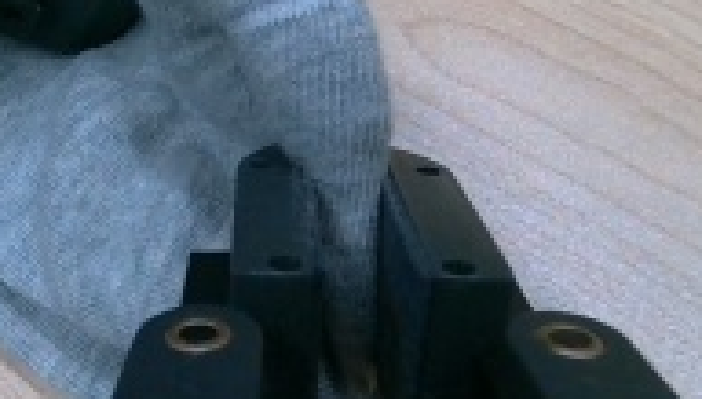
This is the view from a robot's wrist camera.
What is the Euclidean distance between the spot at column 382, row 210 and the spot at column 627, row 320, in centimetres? approximately 4.0 cm
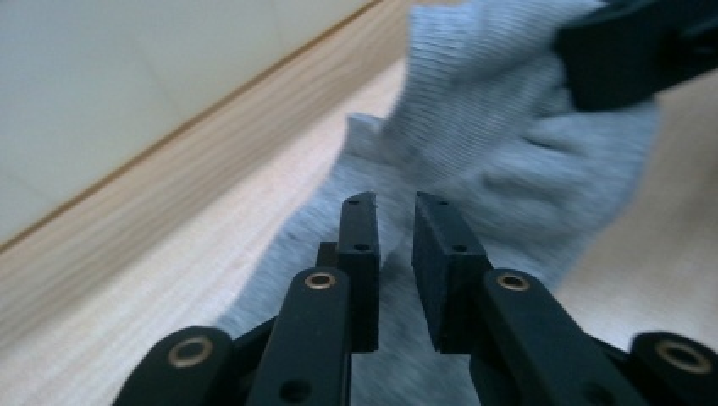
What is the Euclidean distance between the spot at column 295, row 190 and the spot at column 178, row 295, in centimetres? approximately 5.5 cm
